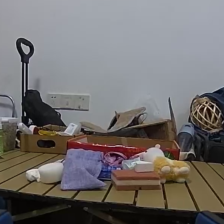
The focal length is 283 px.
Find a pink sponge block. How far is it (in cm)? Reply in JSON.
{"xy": [136, 179], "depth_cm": 60.7}
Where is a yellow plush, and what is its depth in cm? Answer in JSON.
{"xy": [172, 169], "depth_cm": 66.5}
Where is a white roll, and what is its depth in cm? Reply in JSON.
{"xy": [48, 173], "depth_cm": 61.5}
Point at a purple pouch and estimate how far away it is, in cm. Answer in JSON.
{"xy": [80, 172], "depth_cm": 59.5}
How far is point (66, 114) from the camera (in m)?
1.619
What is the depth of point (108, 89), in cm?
157.0
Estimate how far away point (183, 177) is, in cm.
67.3
